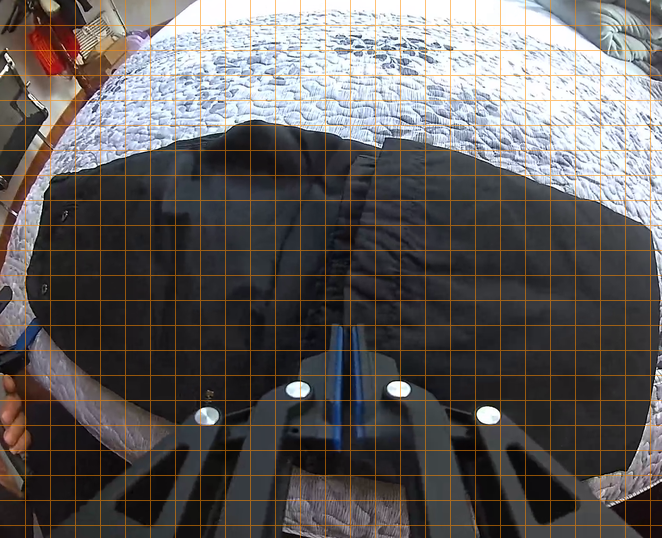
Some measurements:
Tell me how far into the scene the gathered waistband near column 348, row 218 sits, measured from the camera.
Its depth is about 156 millimeters.
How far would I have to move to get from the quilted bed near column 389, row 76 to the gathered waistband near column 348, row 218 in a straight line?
About 256 millimeters, straight-line.
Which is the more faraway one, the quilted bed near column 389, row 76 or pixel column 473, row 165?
The more distant is the quilted bed near column 389, row 76.
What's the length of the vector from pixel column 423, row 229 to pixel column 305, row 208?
Roughly 85 millimeters in a straight line.
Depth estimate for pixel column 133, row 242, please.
It's about 182 millimeters away.
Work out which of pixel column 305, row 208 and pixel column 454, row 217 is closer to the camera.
Pixel column 454, row 217 is in front.
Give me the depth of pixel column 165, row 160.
Maybe 211 millimeters.
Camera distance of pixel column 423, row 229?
It's roughly 139 millimeters from the lens.
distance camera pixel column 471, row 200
The camera is 141 millimeters from pixel column 471, row 200.
